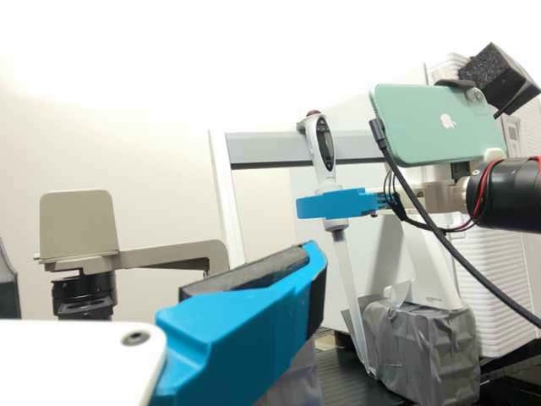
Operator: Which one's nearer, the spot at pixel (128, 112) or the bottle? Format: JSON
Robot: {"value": null}
Operator: Camera-wise, the spot at pixel (489, 342) or the spot at pixel (330, 312), which is closer? Format: JSON
Robot: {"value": "spot at pixel (489, 342)"}
Operator: I want to know how far the spot at pixel (347, 321) is from the camera. (in meters) Format: JSON
Robot: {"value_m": 0.610}
Operator: is the camera less than 0.8 m away from the pipette
Format: JSON
Robot: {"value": true}
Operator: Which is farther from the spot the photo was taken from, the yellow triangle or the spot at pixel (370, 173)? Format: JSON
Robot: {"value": null}
